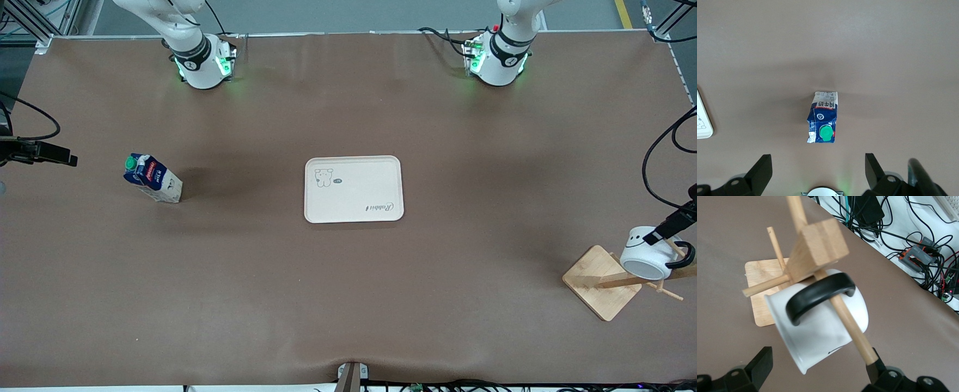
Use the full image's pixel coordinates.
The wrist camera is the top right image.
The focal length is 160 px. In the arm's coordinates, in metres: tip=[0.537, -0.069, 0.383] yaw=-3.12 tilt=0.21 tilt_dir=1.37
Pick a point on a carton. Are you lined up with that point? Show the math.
Carton: pixel (824, 118)
Going straight down, the gripper lands at: (829, 79)
Error right in the picture ≈ -0.007 m
Error up in the picture ≈ -0.055 m
Picture right, in the arm's axes = (cos(yaw), sin(yaw)) = (cos(-3.12), sin(-3.12)) = (-1.000, -0.022)
Picture up, in the arm's axes = (-sin(yaw), cos(yaw)) = (0.022, -1.000)
Move = error right × picture right + error up × picture up = -0.007 × (-1.000, -0.022) + (-0.055) × (0.022, -1.000) = (0.006, 0.055) m
Target = tip + move = (0.537, -0.069) + (0.006, 0.055) = (0.543, -0.014) m
Length of the move = √(0.006² + 0.055²) = 0.055 m
Lined up (within 0.02 m)? 0.055 ≥ 0.02, so no
